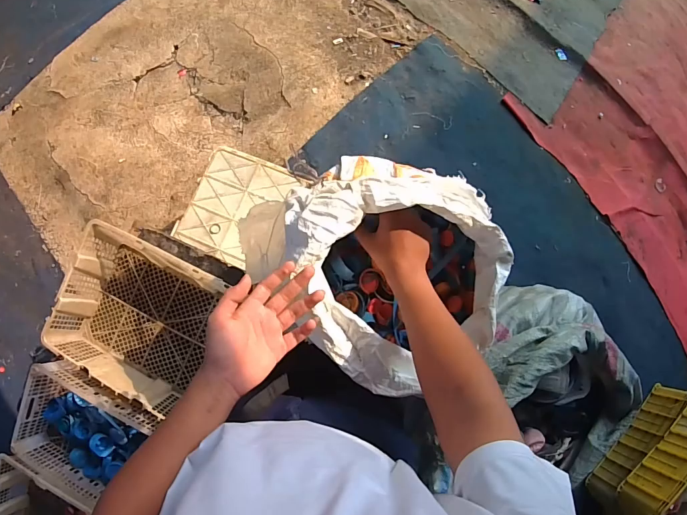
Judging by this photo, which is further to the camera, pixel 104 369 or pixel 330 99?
pixel 330 99

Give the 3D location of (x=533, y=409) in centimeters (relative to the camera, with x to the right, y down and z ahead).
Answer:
(43.1, 31.7, 78.6)

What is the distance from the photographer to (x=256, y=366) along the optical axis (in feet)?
1.526

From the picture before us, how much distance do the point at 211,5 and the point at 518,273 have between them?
1815mm

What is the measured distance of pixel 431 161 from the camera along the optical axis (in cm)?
162.0

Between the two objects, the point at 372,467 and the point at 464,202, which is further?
the point at 464,202

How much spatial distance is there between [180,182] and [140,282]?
2.058ft

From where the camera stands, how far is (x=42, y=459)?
77.4 cm

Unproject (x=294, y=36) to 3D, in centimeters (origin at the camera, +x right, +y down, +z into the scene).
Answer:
(-17.6, -98.5, 163.1)

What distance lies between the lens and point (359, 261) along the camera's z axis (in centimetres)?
69.4

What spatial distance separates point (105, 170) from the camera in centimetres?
146.9

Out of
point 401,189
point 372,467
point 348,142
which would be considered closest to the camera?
point 372,467

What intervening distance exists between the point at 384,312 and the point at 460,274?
0.510 feet

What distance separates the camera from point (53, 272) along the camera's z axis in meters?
1.378

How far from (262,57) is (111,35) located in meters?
0.777

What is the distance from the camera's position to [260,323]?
484mm

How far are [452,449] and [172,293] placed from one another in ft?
2.774

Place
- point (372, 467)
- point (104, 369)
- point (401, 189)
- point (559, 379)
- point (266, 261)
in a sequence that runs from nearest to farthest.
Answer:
point (372, 467), point (401, 189), point (266, 261), point (559, 379), point (104, 369)

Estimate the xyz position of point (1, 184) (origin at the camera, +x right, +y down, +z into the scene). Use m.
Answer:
(-1.580, -0.376, 1.412)

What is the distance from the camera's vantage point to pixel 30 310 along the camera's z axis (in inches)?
55.28

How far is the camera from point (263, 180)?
121.5 cm

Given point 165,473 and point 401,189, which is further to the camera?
point 401,189

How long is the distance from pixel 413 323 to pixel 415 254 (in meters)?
0.113
